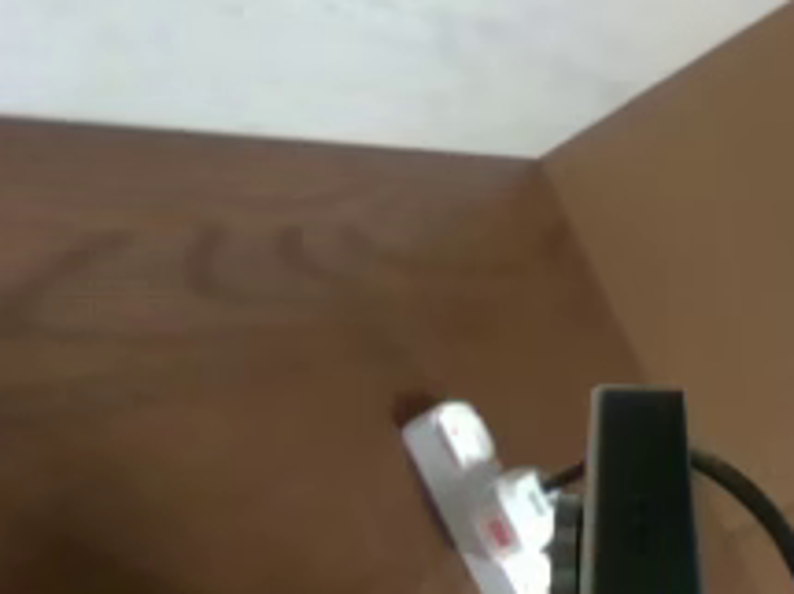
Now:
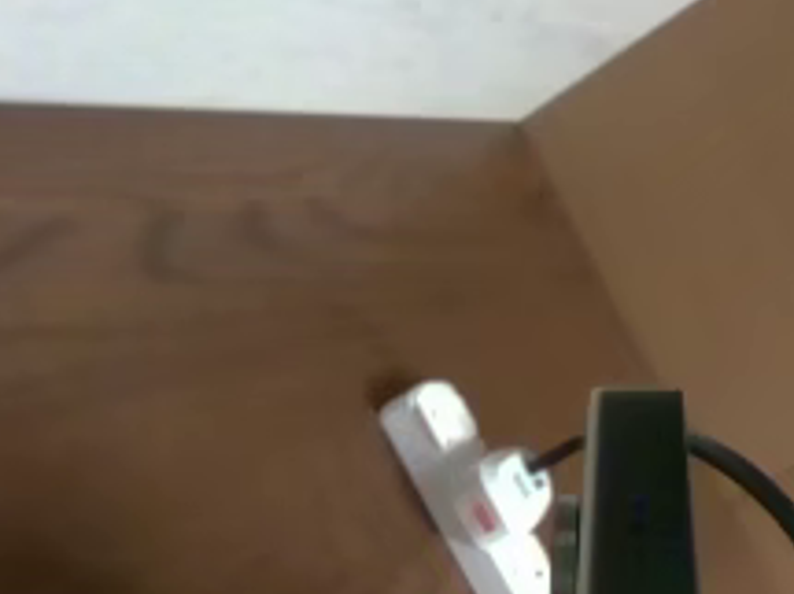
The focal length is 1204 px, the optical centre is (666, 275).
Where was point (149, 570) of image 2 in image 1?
[190, 565]
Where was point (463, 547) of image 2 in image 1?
[478, 561]
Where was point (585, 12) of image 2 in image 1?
[608, 56]
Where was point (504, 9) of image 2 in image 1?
[532, 50]
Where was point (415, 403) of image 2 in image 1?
[437, 422]
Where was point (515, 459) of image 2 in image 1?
[530, 478]
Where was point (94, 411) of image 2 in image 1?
[142, 413]
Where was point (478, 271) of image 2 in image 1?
[496, 300]
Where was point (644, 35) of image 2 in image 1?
[662, 79]
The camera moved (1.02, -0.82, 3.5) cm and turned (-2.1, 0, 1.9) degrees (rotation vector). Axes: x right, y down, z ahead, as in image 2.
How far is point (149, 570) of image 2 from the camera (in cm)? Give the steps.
In image 1: (190, 565)
Lens distortion: small
Corrected for the turn = (190, 565) rotated by (2.1, 0, -1.9) degrees = (203, 534)
Shift in x = 203 - 149 = 54 px
Pixels from centre = 203 - 666 = -463 px
Depth = (focal length * move right - pixels from centre * move ahead) / shift = (1204 * 1.02 - (-463) * 3.5) / 54 = (1228.08 - (-1620.5)) / 54 = 2848.58 / 54 = 52.8 cm
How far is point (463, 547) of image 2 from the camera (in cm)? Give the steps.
In image 1: (478, 561)
Lens distortion: small
Corrected for the turn = (478, 561) rotated by (2.1, 0, -1.9) degrees = (488, 521)
Shift in y = 521 - 547 = -26 px
Pixels from centre = 521 - 275 = 246 px
Depth = (focal length * move down - pixels from centre * move ahead) / shift = (1204 * (-0.82) - 246 * 3.5) / (-26) = (-987.28 - 861) / (-26) = -1848.28 / (-26) = 71.1 cm
